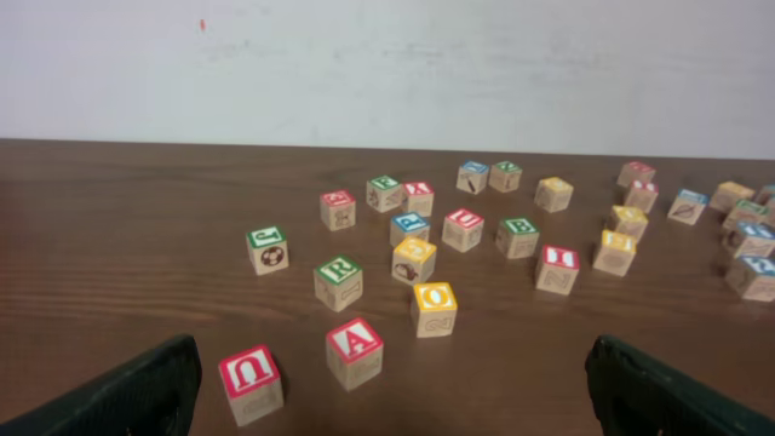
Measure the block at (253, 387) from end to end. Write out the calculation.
Real size ≈ 4.1 cm
Edge pixels: (241, 354), (264, 415)
Size in the image = √((264 − 241)² + (415 − 354)²) = 65 px
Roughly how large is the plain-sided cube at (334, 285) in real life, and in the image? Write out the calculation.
Real size ≈ 4.6 cm
Edge pixels: (317, 297), (360, 268)
Size in the image = √((360 − 317)² + (297 − 268)²) = 52 px
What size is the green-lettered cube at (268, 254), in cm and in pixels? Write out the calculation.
Real size ≈ 4.0 cm
Edge pixels: (263, 229), (273, 272)
Size in the image = √((273 − 263)² + (272 − 229)²) = 44 px
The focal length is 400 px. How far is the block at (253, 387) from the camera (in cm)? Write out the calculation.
Depth = focal length × real size / size in the image = 400 × 4.1 / 65 = 25.2 cm
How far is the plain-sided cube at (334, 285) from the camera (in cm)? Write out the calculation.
Depth = focal length × real size / size in the image = 400 × 4.6 / 52 = 35.4 cm
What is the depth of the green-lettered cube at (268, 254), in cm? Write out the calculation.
Depth = focal length × real size / size in the image = 400 × 4.0 / 44 = 36.4 cm
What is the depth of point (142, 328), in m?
0.300
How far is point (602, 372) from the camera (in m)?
0.087
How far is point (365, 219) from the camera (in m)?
0.445
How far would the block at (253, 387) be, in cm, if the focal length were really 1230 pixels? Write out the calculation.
Depth = focal length × real size / size in the image = 1230 × 4.1 / 65 = 77.6 cm
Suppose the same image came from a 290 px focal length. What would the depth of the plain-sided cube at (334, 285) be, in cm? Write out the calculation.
Depth = focal length × real size / size in the image = 290 × 4.6 / 52 = 25.7 cm
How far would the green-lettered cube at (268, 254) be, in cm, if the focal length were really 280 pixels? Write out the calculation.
Depth = focal length × real size / size in the image = 280 × 4.0 / 44 = 25.5 cm
